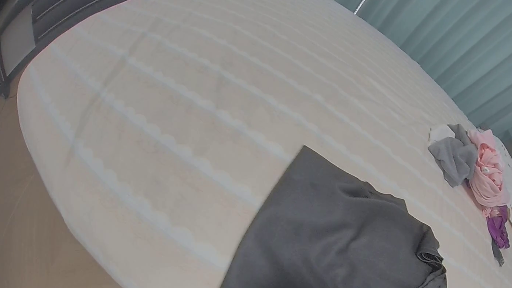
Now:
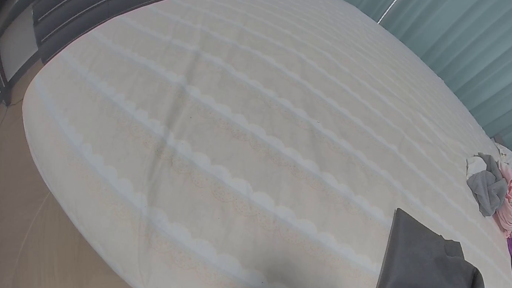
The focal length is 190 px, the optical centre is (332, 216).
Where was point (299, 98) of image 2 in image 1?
[219, 57]
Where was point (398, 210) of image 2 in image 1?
[303, 148]
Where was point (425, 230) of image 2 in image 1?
[341, 172]
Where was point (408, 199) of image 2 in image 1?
[326, 143]
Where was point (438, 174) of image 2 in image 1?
[382, 130]
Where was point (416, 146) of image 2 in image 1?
[354, 101]
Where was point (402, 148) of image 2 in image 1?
[332, 100]
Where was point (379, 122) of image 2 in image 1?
[308, 76]
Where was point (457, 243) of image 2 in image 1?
[400, 200]
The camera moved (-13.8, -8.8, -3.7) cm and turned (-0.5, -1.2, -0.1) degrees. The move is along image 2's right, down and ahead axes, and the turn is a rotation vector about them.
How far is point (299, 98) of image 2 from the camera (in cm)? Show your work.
Match in image 1: (219, 57)
Lens distortion: too large to triangulate
Depth: about 27.9 cm
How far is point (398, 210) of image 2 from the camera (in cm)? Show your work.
Match in image 1: (303, 148)
Lens distortion: small
With the camera's turn undone = (303, 148) rotated by (0.5, 1.2, 0.1) degrees = (307, 146)
Disparity in x = 307 - 398 = -91 px
Pixels from centre = 307 - 332 = -25 px
Depth = (focal length * move right - pixels from centre * move ahead) / disparity = (190 * (-13.8) - (-25) * (-3.7)) / (-91) = (-2622 - 92.5) / (-91) = -2714.5 / (-91) = 29.8 cm
